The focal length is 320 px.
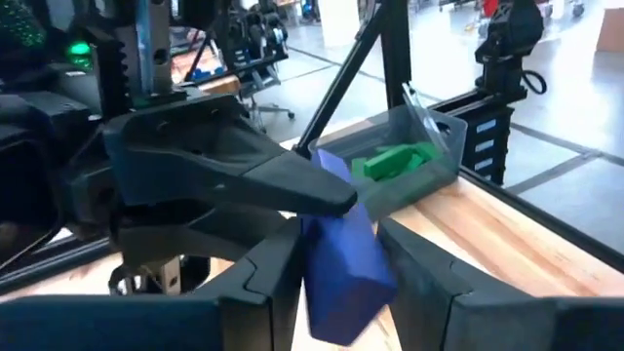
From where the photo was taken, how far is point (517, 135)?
2.133 m

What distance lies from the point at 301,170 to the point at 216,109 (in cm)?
4.6

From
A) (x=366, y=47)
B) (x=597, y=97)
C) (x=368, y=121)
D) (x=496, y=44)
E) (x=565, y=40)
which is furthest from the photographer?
(x=565, y=40)

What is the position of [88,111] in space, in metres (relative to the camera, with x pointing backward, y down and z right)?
(-0.115, -0.024, -0.083)

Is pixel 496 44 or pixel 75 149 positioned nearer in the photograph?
pixel 75 149

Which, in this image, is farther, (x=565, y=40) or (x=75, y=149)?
(x=565, y=40)

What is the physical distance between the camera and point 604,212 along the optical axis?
1424 millimetres

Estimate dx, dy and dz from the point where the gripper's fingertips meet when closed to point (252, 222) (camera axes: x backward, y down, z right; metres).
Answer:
(-0.017, -0.001, -0.035)

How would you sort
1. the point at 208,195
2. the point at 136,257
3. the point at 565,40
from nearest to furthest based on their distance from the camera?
the point at 208,195 < the point at 136,257 < the point at 565,40

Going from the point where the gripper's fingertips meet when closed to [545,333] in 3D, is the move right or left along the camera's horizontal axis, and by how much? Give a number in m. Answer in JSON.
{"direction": "right", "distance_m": 0.019}

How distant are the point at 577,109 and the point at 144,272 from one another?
2921 millimetres

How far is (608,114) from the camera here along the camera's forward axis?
2.094 meters

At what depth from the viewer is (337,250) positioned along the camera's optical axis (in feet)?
0.272

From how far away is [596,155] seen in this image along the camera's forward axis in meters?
1.776

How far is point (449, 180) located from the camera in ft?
1.493

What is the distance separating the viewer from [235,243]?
0.386ft

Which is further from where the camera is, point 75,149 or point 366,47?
point 366,47

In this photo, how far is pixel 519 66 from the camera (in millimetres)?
607

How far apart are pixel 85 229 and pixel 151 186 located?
42 millimetres

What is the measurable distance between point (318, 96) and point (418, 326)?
3521 mm

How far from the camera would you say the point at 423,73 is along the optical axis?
10.972ft

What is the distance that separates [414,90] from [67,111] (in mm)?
509

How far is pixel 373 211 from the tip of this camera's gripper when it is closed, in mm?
315

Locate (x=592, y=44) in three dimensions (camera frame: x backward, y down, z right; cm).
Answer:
(-324.6, -138.9, 288.6)

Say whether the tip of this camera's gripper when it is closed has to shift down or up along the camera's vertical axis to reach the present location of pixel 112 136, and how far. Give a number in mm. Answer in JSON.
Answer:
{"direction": "up", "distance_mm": 32}

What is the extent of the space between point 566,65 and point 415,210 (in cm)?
353.5

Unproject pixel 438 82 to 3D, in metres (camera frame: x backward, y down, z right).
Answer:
(-3.041, -0.927, 1.200)
